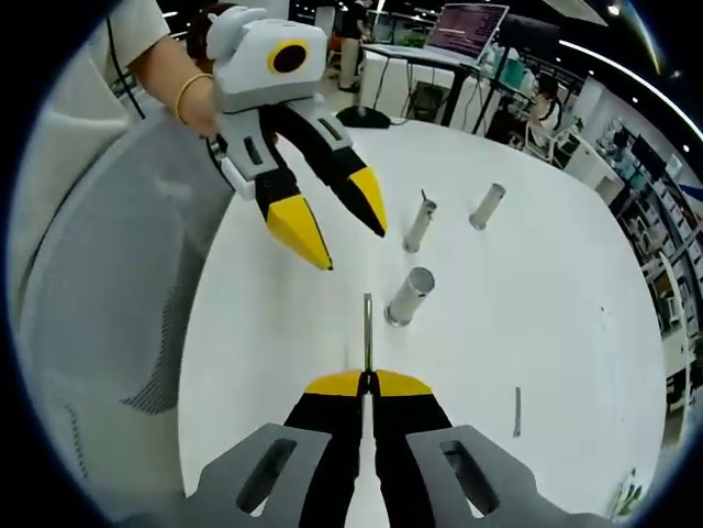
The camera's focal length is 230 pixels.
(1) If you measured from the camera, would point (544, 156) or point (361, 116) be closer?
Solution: point (361, 116)
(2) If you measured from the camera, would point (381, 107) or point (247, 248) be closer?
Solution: point (247, 248)
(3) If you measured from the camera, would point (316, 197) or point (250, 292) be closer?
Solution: point (250, 292)
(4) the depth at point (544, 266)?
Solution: 0.264m
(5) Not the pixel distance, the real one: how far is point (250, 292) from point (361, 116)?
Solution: 0.385m
